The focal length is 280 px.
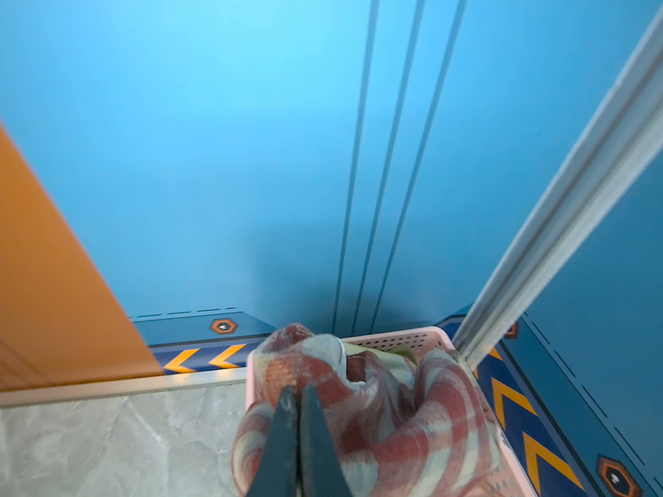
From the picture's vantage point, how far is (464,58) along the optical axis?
0.846ft

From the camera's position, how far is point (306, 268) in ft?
1.299

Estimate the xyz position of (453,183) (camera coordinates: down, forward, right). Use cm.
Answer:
(-7.3, 34.8, 14.1)

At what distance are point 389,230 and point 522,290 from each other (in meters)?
0.236

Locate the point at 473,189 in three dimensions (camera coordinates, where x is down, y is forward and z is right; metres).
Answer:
(-0.068, 0.361, 0.170)

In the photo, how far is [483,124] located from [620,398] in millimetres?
334

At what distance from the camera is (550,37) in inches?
10.35

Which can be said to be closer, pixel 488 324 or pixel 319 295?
pixel 319 295

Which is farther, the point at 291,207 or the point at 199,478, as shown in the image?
the point at 199,478

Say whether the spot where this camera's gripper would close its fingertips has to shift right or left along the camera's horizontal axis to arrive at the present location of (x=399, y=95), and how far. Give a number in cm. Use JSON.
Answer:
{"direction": "right", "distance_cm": 7.4}

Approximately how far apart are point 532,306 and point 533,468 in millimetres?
240

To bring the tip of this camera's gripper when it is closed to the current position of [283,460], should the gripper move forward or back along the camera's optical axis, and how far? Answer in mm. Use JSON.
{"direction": "back", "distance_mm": 31}

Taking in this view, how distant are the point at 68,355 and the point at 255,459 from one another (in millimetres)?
534

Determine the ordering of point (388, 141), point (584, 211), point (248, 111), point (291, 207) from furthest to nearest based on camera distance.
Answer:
point (584, 211) > point (291, 207) > point (388, 141) > point (248, 111)

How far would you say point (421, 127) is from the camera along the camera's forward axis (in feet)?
0.960

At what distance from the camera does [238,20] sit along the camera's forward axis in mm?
202

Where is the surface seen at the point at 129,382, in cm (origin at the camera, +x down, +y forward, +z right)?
(23.2, 48.1, -37.5)

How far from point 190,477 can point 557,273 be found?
587 mm

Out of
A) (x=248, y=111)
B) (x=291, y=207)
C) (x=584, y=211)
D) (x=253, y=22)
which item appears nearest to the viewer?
(x=253, y=22)

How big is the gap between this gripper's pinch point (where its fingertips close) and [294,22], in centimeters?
24.4

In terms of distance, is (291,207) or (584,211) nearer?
(291,207)

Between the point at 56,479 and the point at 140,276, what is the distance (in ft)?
1.045

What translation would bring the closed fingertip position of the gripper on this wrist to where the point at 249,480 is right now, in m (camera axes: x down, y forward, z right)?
(0.030, 0.004, -0.017)

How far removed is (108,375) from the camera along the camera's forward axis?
19.00 inches

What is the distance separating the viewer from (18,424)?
405 millimetres

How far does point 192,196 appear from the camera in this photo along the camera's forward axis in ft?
0.945

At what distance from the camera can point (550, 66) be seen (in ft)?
0.919
